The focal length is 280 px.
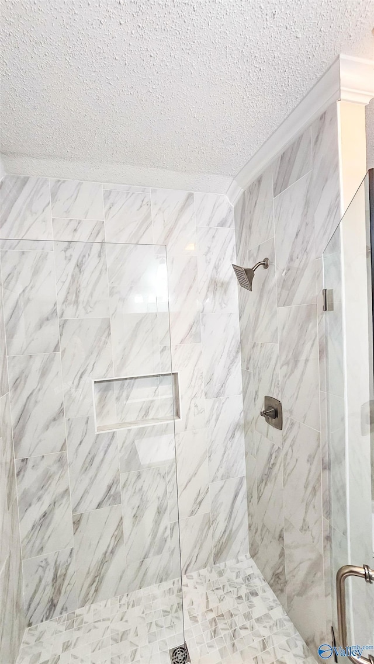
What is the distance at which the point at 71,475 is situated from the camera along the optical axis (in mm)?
1074

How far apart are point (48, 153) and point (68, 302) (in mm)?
741

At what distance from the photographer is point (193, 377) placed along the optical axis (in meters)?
1.67

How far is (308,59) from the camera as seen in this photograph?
88 centimetres

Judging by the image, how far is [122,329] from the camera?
112 cm

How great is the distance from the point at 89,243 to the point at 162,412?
753mm

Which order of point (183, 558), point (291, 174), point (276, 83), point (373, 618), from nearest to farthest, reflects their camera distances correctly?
1. point (373, 618)
2. point (276, 83)
3. point (291, 174)
4. point (183, 558)

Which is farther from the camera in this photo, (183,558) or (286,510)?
(183,558)

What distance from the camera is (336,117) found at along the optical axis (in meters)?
0.95

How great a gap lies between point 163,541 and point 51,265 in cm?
122

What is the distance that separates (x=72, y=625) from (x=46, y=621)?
122 millimetres

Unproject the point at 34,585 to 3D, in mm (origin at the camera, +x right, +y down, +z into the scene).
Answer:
(-615, 1020, 1116)

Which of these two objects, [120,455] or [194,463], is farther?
[194,463]

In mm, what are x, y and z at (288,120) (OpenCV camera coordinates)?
(413, -859, 1123)

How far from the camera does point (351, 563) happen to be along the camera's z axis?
833 mm

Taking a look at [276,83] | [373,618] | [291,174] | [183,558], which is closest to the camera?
[373,618]

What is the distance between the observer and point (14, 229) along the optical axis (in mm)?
1389

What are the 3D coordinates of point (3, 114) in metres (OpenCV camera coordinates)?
(-0.67, -0.79, 1.01)

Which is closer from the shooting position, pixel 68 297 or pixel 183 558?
pixel 68 297

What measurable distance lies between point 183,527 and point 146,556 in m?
0.57

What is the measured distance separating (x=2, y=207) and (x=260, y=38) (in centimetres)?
129

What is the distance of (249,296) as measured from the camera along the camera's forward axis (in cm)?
163

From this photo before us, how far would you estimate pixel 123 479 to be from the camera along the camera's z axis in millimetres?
1122
